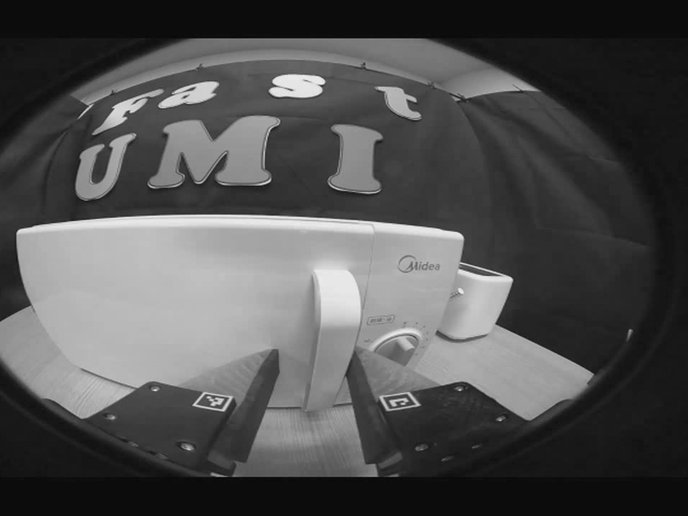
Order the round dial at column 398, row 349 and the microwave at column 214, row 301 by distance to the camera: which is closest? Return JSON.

{"result": "microwave"}

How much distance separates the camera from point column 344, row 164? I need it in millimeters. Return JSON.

{"result_mm": 564}

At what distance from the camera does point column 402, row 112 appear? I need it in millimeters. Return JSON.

{"result_mm": 559}

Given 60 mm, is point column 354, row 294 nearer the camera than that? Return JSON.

{"result": false}

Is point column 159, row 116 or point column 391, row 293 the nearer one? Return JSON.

{"result": "point column 391, row 293"}

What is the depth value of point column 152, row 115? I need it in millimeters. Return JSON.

{"result_mm": 405}

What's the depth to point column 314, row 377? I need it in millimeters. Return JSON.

{"result_mm": 117}

